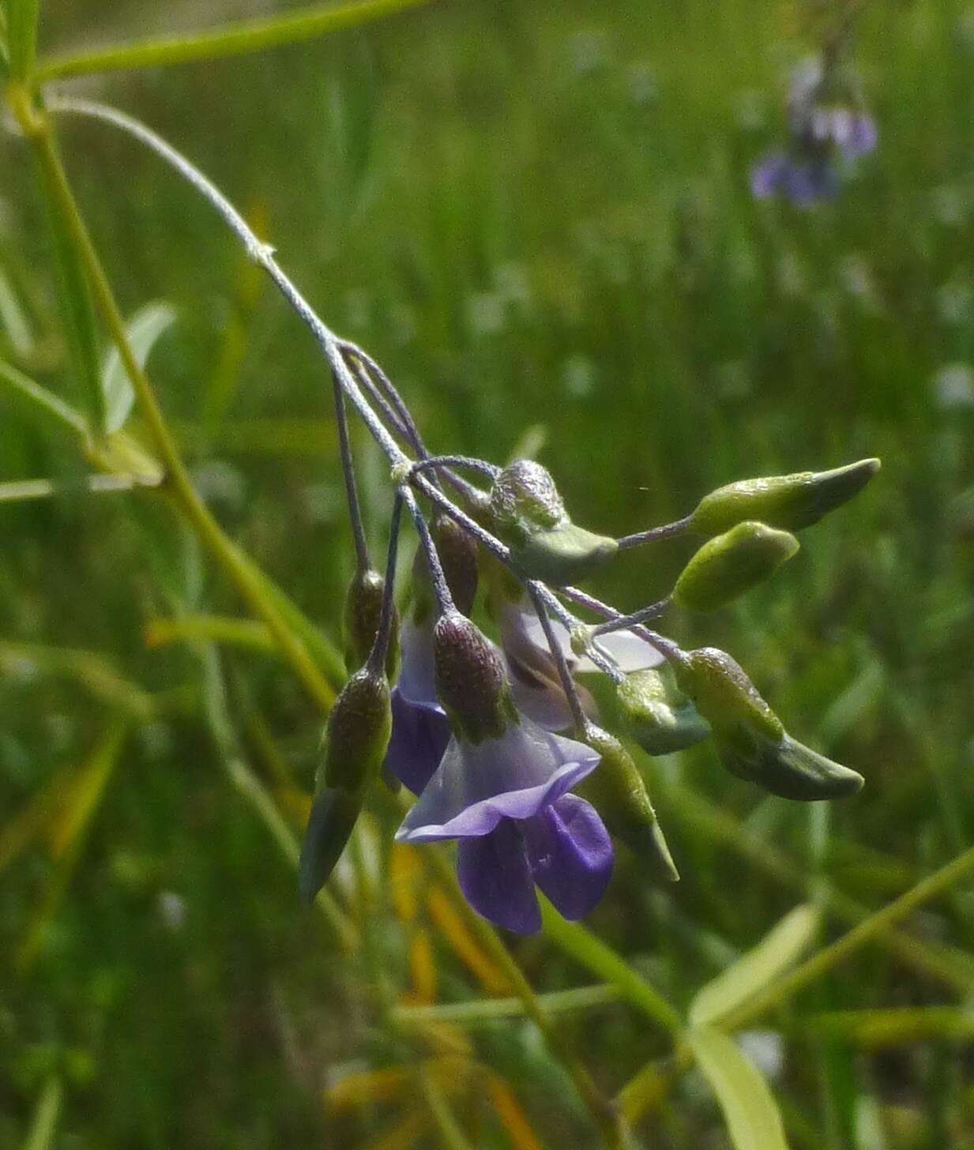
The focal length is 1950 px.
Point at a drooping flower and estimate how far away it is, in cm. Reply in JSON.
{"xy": [509, 794], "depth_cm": 10.8}
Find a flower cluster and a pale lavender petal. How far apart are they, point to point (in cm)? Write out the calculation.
Flower cluster: pixel (536, 700), depth: about 11.8 cm
Pale lavender petal: pixel (497, 783), depth: about 11.2 cm
Gap across the image: about 0.5 cm
Depth gap = 11.8 - 11.2 = 0.6 cm
Distance = sqrt(gap across the image^2 + depth gap^2) = sqrt(0.5^2 + 0.6^2) = 0.8 cm
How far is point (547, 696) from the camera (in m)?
0.118
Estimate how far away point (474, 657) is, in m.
0.113
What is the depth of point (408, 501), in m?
0.111
